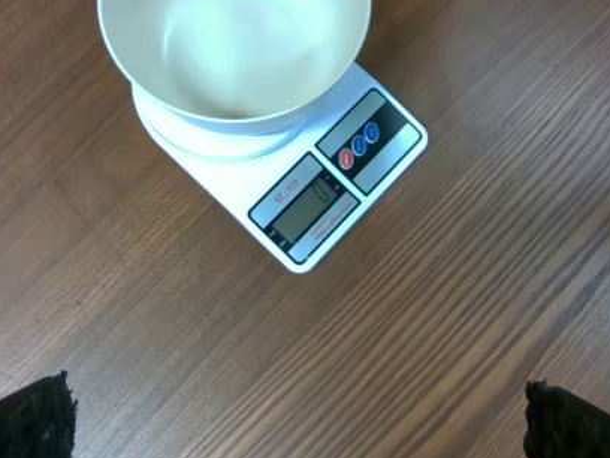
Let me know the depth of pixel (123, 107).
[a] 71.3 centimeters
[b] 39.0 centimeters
b
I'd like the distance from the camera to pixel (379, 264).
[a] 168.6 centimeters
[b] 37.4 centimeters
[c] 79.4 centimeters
b
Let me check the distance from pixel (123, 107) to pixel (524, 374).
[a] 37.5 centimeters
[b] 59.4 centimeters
a
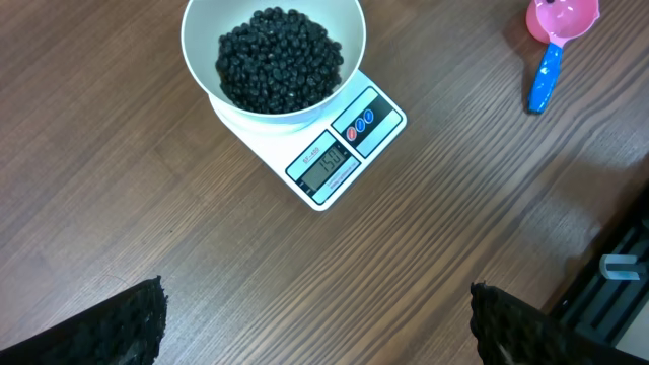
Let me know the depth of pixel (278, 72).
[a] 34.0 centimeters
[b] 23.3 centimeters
a
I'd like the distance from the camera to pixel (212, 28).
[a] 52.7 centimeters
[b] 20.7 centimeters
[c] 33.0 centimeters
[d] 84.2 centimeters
c
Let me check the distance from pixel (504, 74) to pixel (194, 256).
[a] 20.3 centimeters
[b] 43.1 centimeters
b
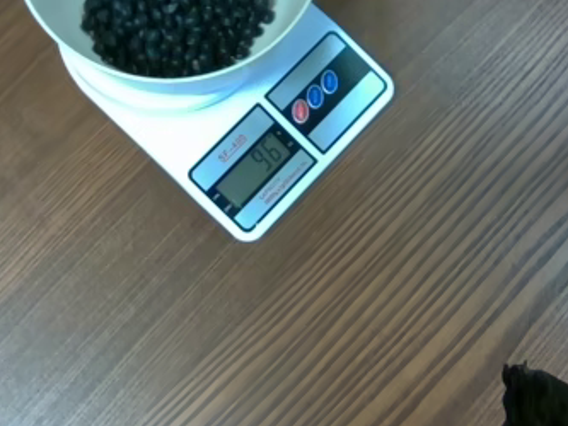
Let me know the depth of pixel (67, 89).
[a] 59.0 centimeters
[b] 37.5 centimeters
b
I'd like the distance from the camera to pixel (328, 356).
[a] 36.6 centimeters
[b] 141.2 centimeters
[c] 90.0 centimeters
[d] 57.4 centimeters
a
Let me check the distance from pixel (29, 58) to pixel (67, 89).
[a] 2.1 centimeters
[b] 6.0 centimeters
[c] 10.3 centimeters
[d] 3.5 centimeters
d
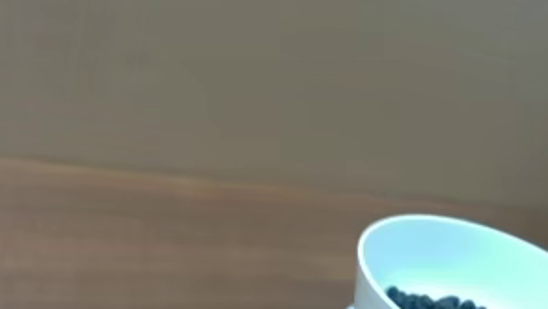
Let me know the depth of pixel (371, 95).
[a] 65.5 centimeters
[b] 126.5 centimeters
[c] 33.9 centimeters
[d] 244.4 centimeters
a
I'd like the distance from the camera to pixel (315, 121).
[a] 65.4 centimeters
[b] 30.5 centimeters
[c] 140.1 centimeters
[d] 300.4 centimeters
a
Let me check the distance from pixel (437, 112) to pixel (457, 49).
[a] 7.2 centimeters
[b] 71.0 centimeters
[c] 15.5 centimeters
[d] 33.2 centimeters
a
